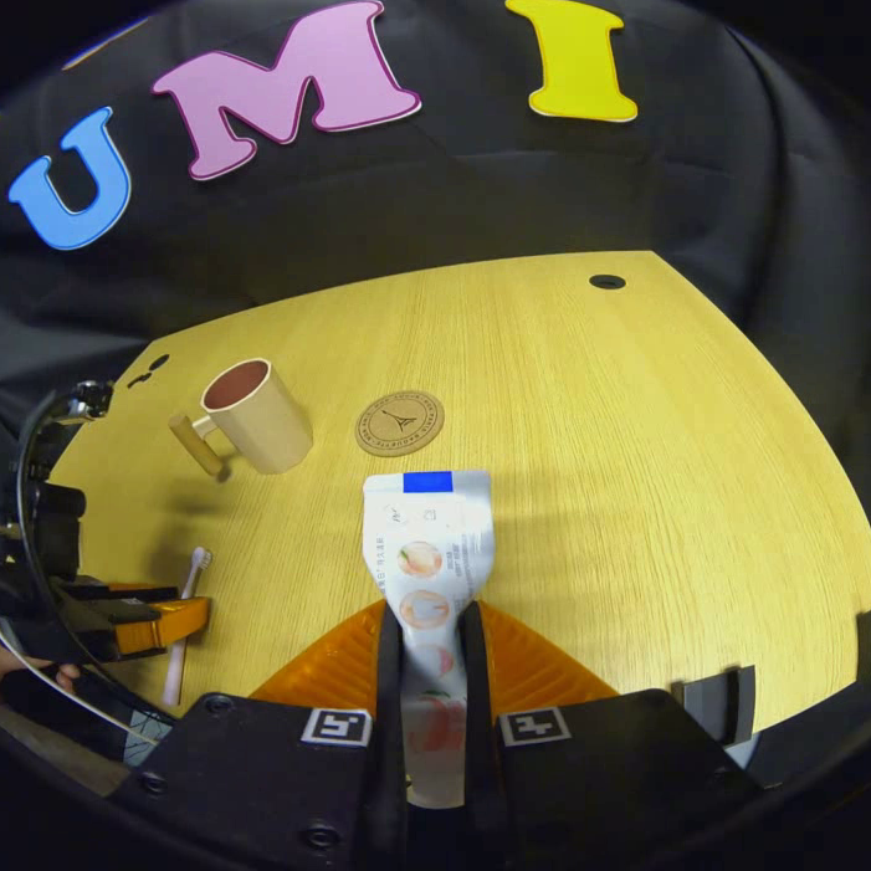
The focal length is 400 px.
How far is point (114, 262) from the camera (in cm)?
53.5
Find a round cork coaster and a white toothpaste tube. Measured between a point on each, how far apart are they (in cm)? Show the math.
Round cork coaster: at (399, 424), depth ≈ 39.3 cm
White toothpaste tube: at (426, 548), depth ≈ 12.9 cm
Offset in the image plane ≈ 6.2 cm
Depth offset = 39.3 − 12.9 = 26.4 cm
Total distance = √(offset in the image plane² + depth offset²) = √(6.2² + 26.4²) = 27.1 cm
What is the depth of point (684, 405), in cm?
32.4
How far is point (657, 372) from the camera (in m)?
0.363
